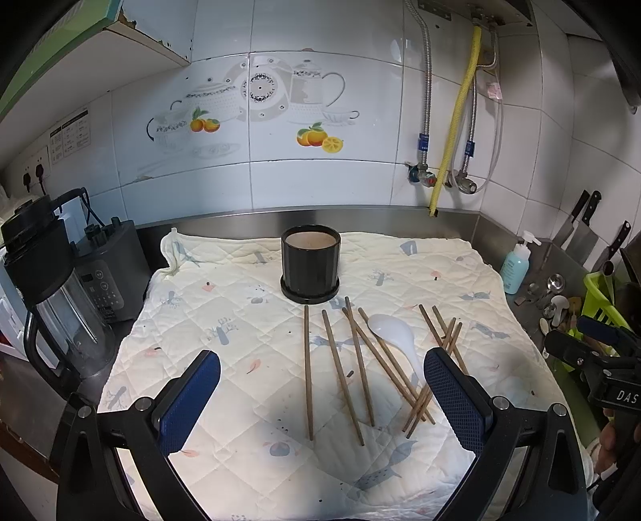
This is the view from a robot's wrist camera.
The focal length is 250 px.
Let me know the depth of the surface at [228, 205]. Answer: 20 inches
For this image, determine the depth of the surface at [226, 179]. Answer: 19 inches
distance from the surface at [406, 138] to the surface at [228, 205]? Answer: 17 inches
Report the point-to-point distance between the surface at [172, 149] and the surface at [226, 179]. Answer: 6 inches
